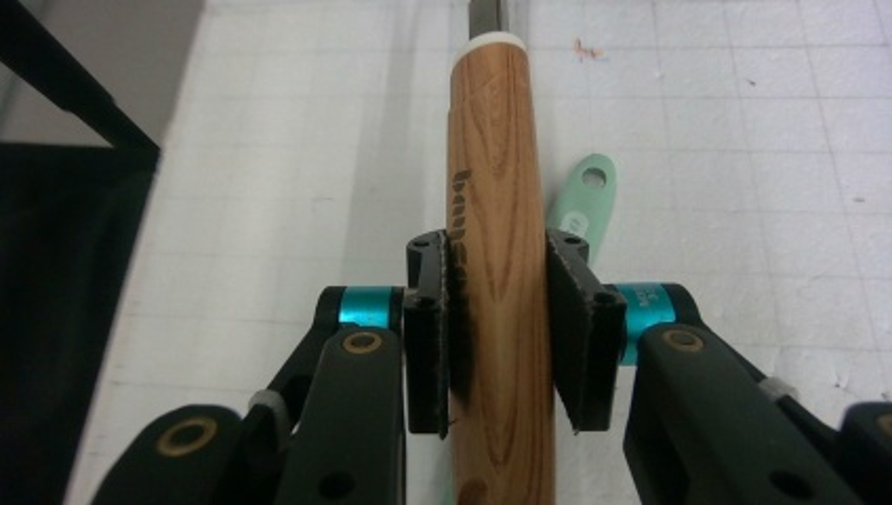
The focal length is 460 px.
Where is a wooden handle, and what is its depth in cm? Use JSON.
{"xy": [499, 367], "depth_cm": 7.9}
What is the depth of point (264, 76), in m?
0.164
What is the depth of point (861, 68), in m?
0.145
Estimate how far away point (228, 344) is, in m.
0.135
